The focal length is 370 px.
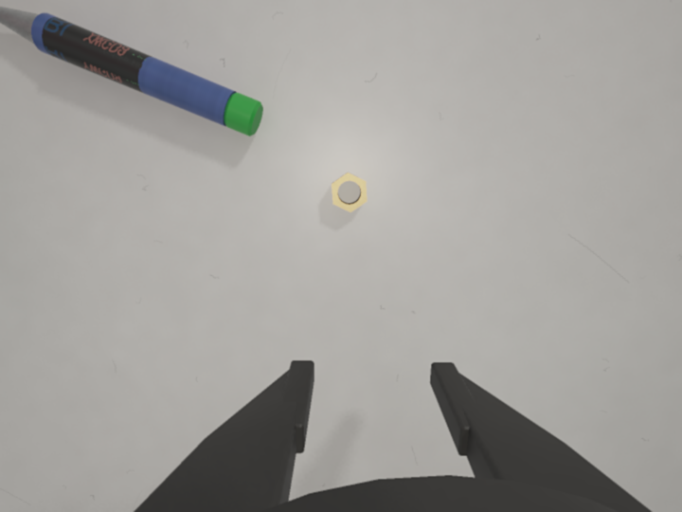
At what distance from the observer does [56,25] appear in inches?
4.70

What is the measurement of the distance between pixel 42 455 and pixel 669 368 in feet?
0.948

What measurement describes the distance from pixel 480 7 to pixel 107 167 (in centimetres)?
14.9

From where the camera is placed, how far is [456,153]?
14.0 centimetres

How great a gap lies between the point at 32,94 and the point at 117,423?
141 mm

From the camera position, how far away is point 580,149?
0.139 meters

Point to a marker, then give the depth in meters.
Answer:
(135, 69), 0.122 meters

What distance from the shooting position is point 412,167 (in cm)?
14.1

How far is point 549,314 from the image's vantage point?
0.509ft

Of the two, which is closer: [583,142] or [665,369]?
[583,142]

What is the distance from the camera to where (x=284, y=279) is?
5.98 inches

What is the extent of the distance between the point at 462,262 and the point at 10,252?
7.27 inches

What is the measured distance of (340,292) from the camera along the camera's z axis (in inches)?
6.03

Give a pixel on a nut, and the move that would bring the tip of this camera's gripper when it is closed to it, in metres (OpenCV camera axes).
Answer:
(349,205), offset (-0.007, -0.058, 0.015)

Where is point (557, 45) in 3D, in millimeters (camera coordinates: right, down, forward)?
(77, -75, 131)

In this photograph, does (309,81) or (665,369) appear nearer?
(309,81)

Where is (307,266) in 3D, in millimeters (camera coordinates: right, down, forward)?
(-14, 4, 151)

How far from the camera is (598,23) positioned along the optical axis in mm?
129
